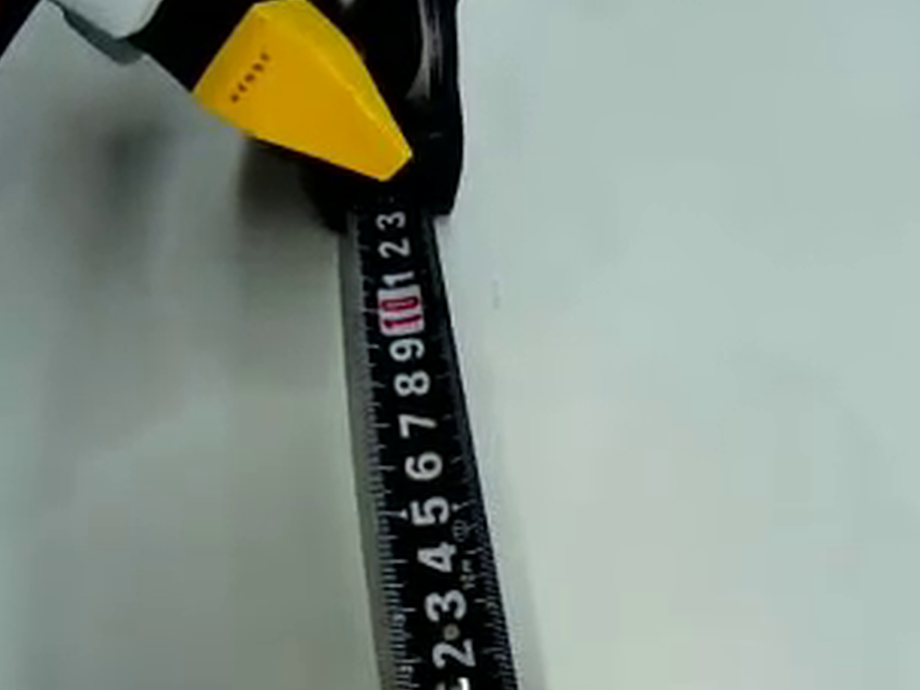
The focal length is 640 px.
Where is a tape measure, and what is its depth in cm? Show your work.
Position in the image: (437, 582)
Edges: (363, 500), (480, 479)
Size in pixels = sqrt((480 - 363)^2 + (500 - 479)^2) = 119 px
Physical size: about 2.5 cm
Distance from the camera = focal length * physical size / size in pixels = 640 * 2.5 / 119 = 13.4 cm
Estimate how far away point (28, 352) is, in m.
0.17
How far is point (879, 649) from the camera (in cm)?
12.7
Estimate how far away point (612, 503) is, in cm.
14.4
